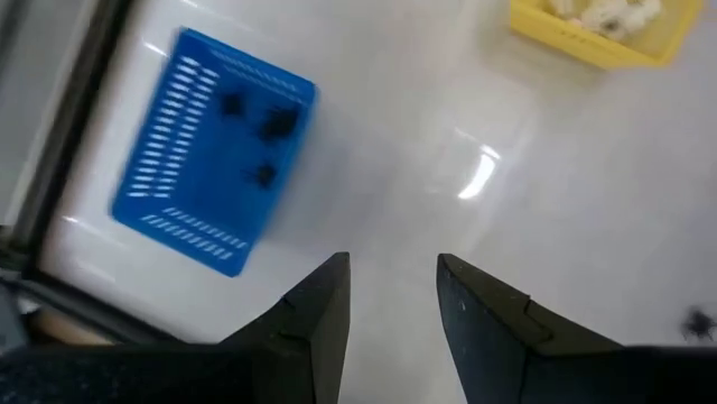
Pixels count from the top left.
Q: Relative to the blue basket located at <220, 136>, tell me if the black spider located at <698, 326> is right or left in the image.
A: Right.
Q: Looking at the gripper camera image, is the blue basket located at <220, 136> wider than 3 inches? Answer yes or no.
A: Yes.
Q: Moving the blue basket located at <220, 136> toward the black spider located at <698, 326>: up or down, as seen in the picture?
A: Down.
